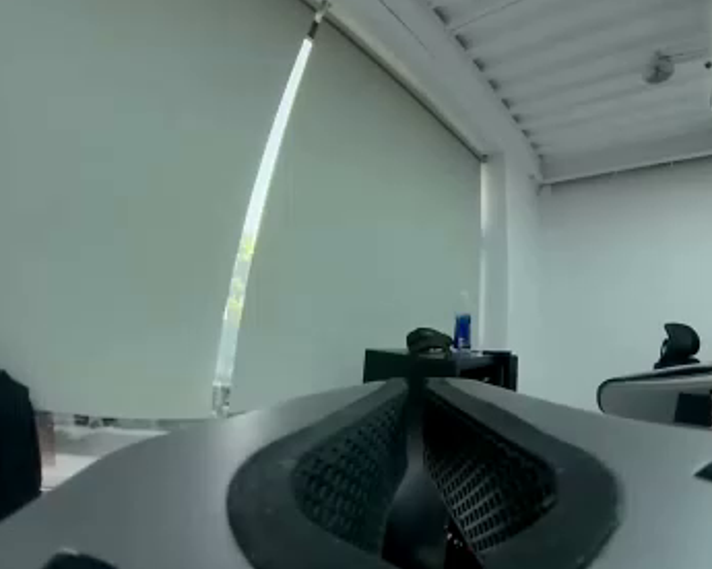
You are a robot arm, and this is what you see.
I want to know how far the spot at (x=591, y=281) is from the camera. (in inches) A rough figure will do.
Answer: 99in
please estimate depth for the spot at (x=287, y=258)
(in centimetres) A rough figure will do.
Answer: 120cm
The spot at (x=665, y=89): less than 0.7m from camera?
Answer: nope
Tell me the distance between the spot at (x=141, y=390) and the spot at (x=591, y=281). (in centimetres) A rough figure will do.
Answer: 335cm
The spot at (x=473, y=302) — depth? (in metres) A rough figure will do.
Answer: 2.20m
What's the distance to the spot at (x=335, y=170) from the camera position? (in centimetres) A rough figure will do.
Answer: 135cm
